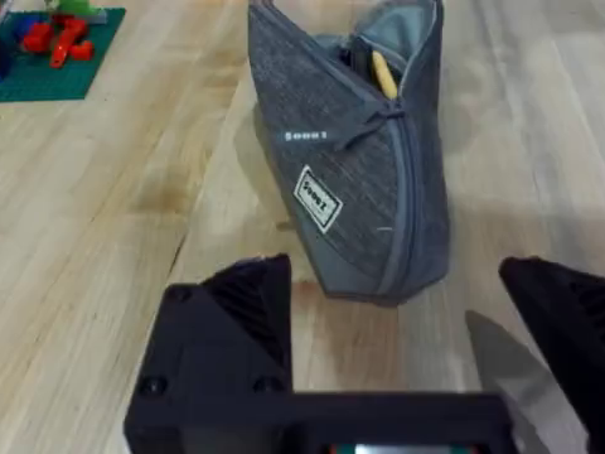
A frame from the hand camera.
camera range to point (112, 38) (inches) = 18.0
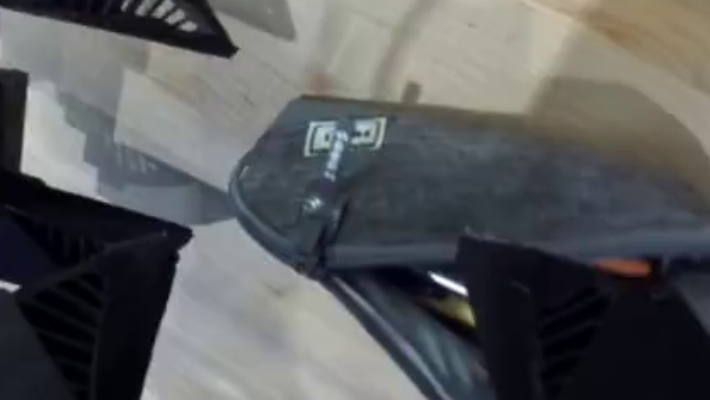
camera range to point (256, 373) (inches) = 15.7
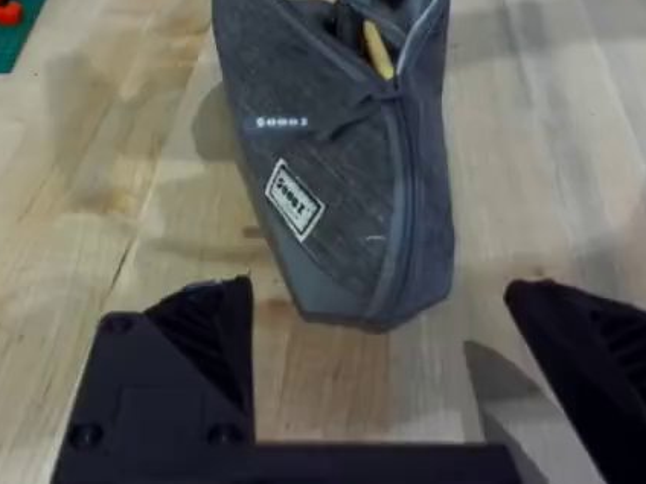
camera range to point (19, 391) (inches) = 9.0
